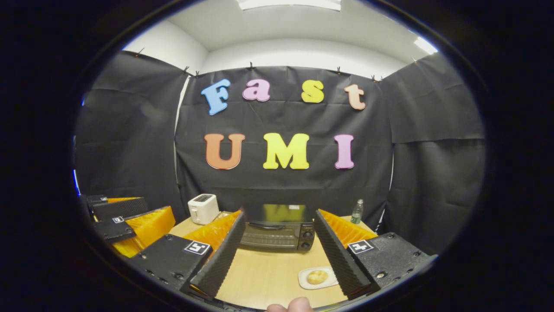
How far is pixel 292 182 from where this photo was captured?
103.2 centimetres

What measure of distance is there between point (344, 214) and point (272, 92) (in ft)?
4.265

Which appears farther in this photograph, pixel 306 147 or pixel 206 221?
pixel 306 147

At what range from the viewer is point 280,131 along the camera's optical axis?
105.5 centimetres

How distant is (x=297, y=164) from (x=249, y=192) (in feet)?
1.433

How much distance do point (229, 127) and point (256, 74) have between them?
606 millimetres

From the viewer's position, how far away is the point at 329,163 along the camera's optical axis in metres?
1.026

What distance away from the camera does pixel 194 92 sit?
92.1cm

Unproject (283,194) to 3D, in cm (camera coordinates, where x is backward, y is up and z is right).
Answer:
(-100.8, -30.2, 4.1)

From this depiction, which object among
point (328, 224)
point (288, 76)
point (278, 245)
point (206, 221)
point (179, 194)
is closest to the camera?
point (328, 224)

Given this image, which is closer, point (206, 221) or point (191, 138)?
point (206, 221)

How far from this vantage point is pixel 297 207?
0.661 m

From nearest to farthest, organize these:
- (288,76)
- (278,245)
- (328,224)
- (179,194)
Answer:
(328,224) → (278,245) → (179,194) → (288,76)

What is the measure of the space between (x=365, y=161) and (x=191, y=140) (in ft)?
4.684

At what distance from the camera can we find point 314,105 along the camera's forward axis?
1.035m

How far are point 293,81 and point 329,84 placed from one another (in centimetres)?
33.2

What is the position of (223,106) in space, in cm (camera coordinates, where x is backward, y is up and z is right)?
(-98.8, 48.9, -44.6)

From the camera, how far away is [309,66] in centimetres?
100.6

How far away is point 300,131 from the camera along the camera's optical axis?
41.59 inches

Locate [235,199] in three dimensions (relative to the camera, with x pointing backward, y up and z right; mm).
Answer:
(-997, -349, -327)

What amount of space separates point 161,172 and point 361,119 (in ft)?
5.573

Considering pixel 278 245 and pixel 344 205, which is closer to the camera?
pixel 278 245

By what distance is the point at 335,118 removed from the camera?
1021mm
